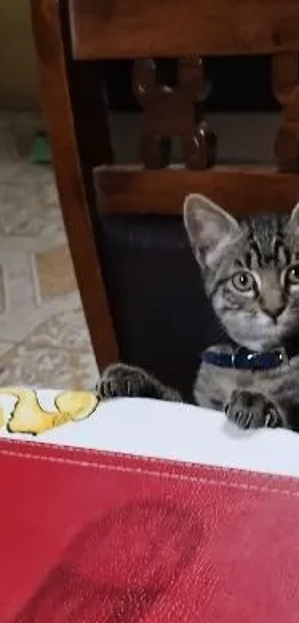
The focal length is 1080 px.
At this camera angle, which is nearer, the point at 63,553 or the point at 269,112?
the point at 63,553

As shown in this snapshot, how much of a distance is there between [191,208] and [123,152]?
5.85 feet

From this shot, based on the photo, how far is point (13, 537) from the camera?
0.69 metres

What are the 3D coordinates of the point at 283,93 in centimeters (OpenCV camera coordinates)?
(11, -18, 91)

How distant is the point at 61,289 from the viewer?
8.45 ft

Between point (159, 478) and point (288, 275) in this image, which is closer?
point (159, 478)

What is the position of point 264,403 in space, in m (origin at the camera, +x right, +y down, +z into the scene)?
(0.08, 0.07, 0.77)

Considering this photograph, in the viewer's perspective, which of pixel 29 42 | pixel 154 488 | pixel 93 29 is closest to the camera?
pixel 154 488

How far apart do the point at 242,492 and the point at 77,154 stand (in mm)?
475

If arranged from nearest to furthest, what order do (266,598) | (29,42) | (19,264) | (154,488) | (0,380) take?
(266,598), (154,488), (0,380), (19,264), (29,42)

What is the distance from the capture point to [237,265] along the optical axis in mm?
1011

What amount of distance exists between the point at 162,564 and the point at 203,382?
0.43m

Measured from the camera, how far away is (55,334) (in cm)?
238

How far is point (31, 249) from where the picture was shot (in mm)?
2856

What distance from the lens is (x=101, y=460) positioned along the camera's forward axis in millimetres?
738

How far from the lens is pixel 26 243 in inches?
114

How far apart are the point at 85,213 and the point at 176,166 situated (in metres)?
0.10

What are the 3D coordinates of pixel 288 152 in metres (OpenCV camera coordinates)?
(0.12, -0.14, 0.94)

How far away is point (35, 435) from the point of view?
31.2 inches

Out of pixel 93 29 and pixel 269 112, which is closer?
pixel 93 29

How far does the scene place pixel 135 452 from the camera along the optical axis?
0.74m

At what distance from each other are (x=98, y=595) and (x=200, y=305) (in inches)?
19.6

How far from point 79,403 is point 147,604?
243 mm
